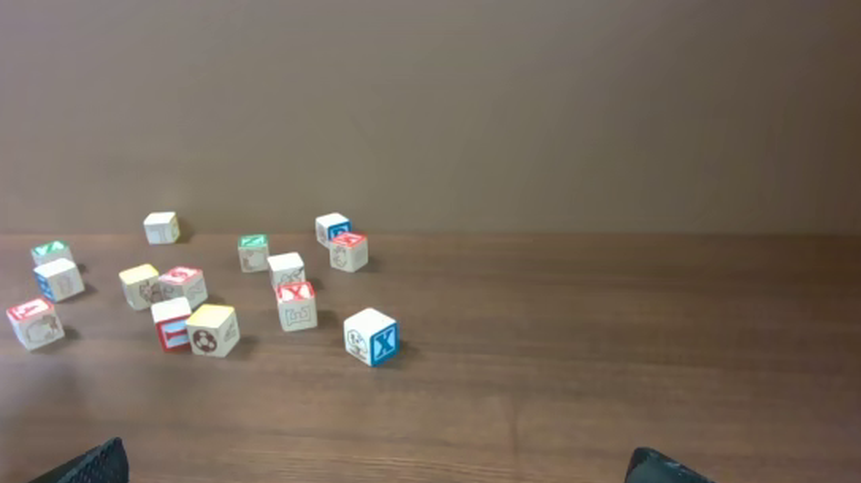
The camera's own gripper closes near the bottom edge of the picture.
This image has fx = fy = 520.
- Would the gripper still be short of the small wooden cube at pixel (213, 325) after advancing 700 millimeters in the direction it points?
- no
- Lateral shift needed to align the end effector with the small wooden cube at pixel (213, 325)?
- left 132 millimeters
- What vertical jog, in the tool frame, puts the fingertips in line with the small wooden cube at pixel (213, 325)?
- down 130 millimeters
